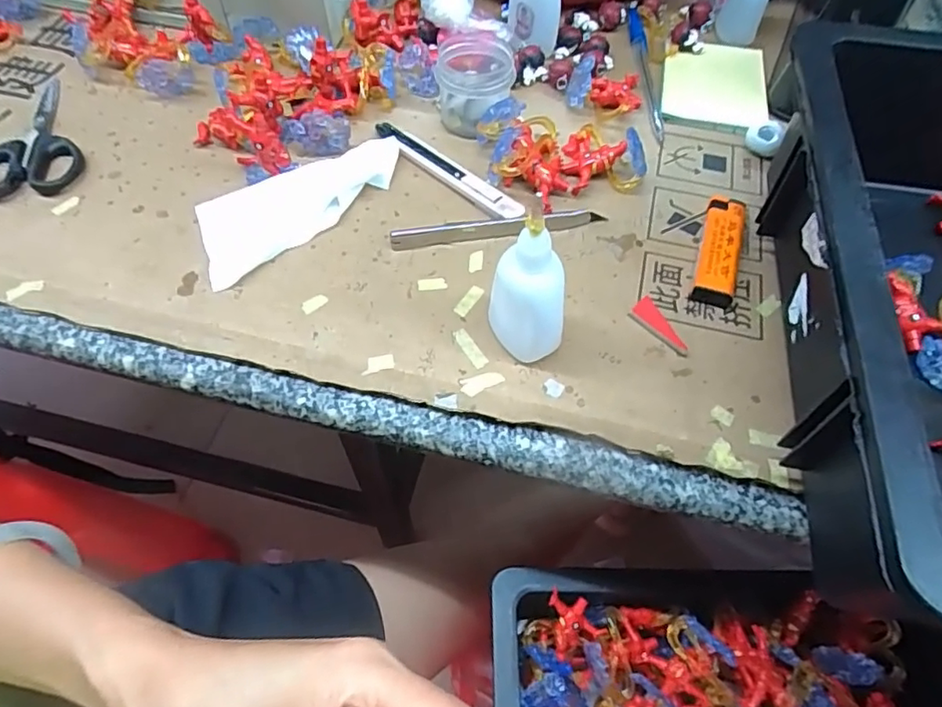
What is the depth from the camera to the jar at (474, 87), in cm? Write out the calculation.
Opposite edges: (472, 36), (472, 138)
True size across the view ~ 7.1 cm
Size in the image = 138 - 36 = 102 px
Focal length ~ 580 px
Distance = focal length * true size / size in the image = 580 * 7.1 / 102 = 40.4 cm
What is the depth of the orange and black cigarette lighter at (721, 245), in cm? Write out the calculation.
Opposite edges: (729, 199), (709, 305)
True size across the view ~ 6.6 cm
Size in the image = sqrt((729 - 709)**2 + (305 - 199)**2) = 108 px
Distance = focal length * true size / size in the image = 580 * 6.6 / 108 = 35.4 cm
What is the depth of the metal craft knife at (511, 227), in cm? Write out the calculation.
Opposite edges: (389, 241), (602, 215)
True size across the view ~ 13.3 cm
Size in the image = sqrt((602 - 389)**2 + (241 - 215)**2) = 215 px
Distance = focal length * true size / size in the image = 580 * 13.3 / 215 = 35.9 cm
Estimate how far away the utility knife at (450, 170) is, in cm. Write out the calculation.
Opposite edges: (376, 125), (519, 217)
True size across the view ~ 11.3 cm
Size in the image = sqrt((519 - 376)**2 + (217 - 125)**2) = 170 px
Distance = focal length * true size / size in the image = 580 * 11.3 / 170 = 38.6 cm
